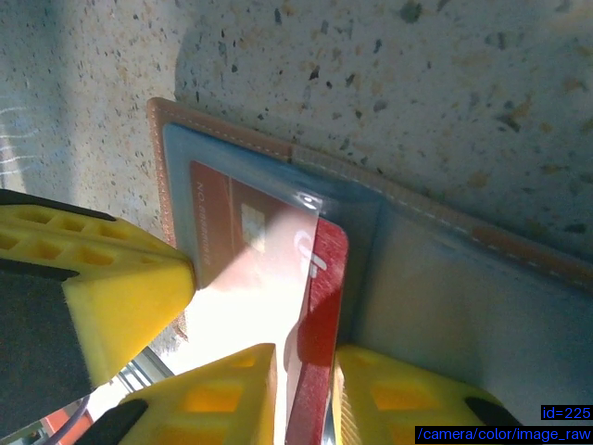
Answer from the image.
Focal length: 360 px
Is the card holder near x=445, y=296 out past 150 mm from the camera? no
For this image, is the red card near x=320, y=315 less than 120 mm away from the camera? yes
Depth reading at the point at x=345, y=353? about 82 mm
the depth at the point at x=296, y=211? about 87 mm
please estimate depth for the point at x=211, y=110 about 104 mm
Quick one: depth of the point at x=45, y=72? about 181 mm
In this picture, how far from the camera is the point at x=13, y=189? about 336 mm
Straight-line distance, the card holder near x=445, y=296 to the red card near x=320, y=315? about 30 mm
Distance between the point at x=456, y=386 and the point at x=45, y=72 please about 222 mm
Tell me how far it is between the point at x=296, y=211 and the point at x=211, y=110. about 42 mm
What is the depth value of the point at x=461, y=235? about 65 mm
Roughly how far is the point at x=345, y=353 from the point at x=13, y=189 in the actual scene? about 380 mm
